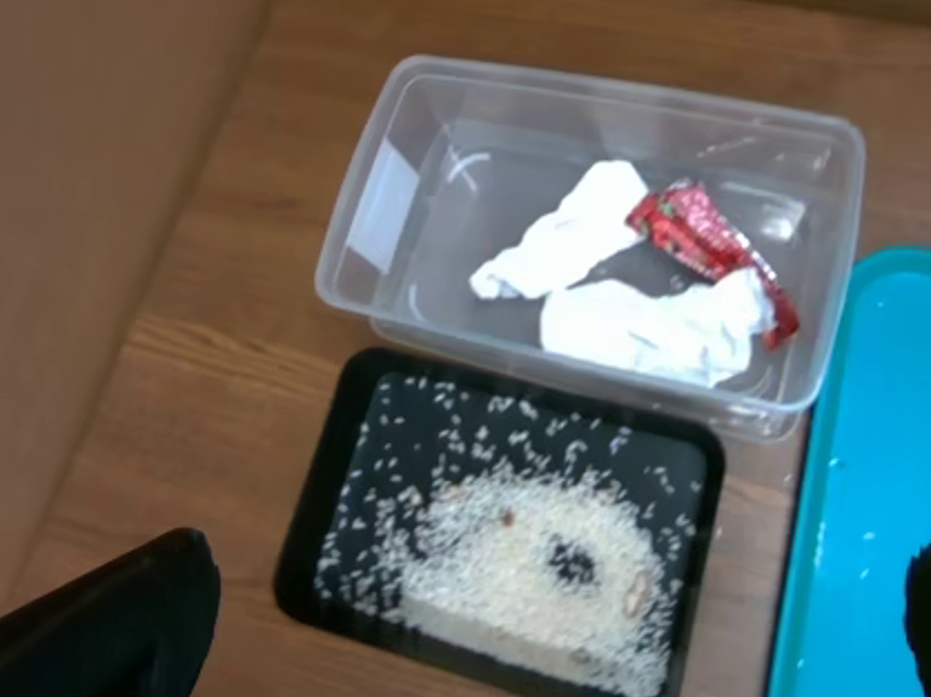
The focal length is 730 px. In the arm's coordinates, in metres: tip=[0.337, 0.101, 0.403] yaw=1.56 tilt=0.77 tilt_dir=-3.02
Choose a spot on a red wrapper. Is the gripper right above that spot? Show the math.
Red wrapper: pixel (675, 219)
Where the gripper would land: (642, 548)
Gap right in the picture ≈ 0.030 m
Gap up in the picture ≈ 0.219 m
Picture right, in the arm's axes = (cos(yaw), sin(yaw)) = (cos(1.56), sin(1.56)) = (0.011, 1.000)
Picture up, in the arm's axes = (-sin(yaw), cos(yaw)) = (-1.000, 0.011)
Move = gap right * picture right + gap up * picture up = 0.030 * (0.011, 1.000) + 0.219 * (-1.000, 0.011) = (-0.219, 0.032) m
Target = tip + move = (0.337, 0.101) + (-0.219, 0.032) = (0.118, 0.133) m
Distance to move = sqrt((-0.219)^2 + 0.032^2) = 0.221 m
Lined up (within 0.02 m)? 0.221 >= 0.02, so no
